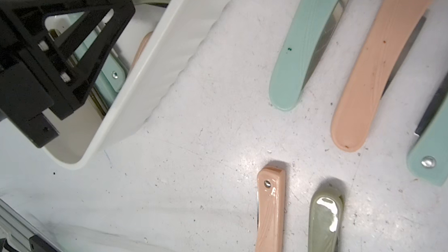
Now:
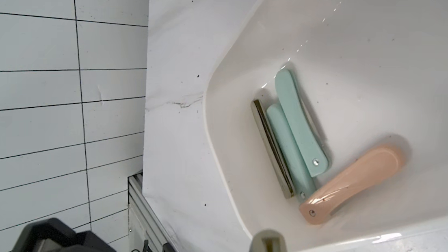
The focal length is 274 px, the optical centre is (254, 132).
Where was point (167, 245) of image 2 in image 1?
[34, 237]
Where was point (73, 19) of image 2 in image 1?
out of view
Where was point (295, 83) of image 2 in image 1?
hidden
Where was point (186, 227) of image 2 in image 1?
[46, 208]
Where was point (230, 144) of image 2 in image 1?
hidden
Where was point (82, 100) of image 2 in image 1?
out of view
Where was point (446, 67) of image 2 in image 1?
out of view
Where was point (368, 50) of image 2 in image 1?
out of view
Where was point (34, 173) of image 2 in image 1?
out of view
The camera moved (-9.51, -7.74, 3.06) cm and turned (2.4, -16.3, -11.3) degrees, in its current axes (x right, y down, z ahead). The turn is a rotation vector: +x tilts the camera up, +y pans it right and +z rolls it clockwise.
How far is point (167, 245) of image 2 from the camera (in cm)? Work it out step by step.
Match in image 1: (34, 237)
Lens distortion: small, but non-square pixels can throw off triangulation
Depth by eye ≈ 53.7 cm
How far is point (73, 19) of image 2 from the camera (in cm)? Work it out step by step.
Match in image 1: out of view, so can't triangulate
Depth by eye ≈ 47.1 cm
